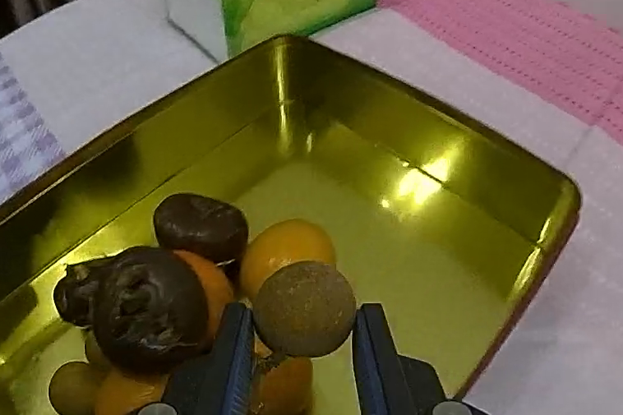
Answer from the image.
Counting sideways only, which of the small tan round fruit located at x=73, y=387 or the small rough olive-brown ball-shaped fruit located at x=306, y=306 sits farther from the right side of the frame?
the small tan round fruit
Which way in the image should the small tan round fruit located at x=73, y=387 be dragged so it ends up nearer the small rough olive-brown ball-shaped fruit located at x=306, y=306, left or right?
right
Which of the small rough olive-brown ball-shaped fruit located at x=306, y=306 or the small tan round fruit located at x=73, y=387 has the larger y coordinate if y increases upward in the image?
the small rough olive-brown ball-shaped fruit
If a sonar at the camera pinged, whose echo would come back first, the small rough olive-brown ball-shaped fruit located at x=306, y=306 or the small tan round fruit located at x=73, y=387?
the small rough olive-brown ball-shaped fruit
